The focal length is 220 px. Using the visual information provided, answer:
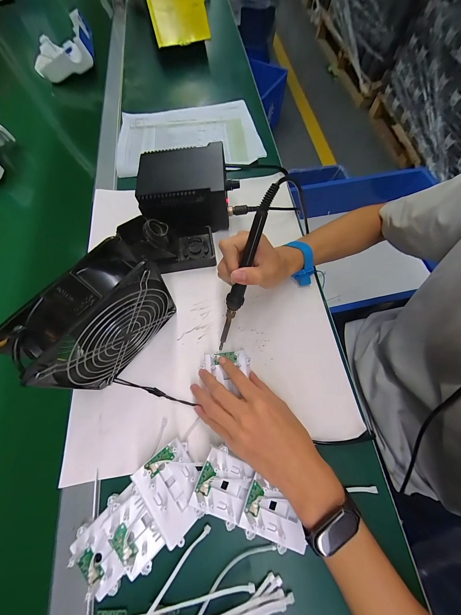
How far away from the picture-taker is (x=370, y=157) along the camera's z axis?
4.192 feet

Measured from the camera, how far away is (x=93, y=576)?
0.752ft

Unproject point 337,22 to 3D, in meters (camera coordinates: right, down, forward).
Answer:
(0.653, -1.744, 1.370)

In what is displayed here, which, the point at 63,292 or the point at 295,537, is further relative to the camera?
the point at 295,537

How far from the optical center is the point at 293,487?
0.217 metres

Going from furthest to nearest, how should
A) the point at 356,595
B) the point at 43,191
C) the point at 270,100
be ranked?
the point at 270,100
the point at 43,191
the point at 356,595

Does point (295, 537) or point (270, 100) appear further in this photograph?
point (270, 100)

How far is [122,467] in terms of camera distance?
27.9cm

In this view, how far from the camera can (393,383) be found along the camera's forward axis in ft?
1.337

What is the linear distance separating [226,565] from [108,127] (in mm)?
910

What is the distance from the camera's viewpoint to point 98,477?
27.4 cm

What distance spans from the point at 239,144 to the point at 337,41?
184.1cm

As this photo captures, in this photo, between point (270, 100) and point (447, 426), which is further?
point (270, 100)

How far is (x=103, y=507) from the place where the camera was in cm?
25.8

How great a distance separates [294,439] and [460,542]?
22.61 inches

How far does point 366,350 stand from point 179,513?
1.360 ft

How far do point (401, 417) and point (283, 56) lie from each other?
7.162ft

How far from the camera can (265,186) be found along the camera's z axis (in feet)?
1.522

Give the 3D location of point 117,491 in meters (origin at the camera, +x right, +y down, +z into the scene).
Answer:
(-0.134, 0.218, 0.266)

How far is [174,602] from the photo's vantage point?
230 mm

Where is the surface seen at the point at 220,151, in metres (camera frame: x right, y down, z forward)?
(-0.016, -0.256, 0.367)

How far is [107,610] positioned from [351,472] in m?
0.303

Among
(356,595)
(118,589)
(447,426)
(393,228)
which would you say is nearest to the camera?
(356,595)
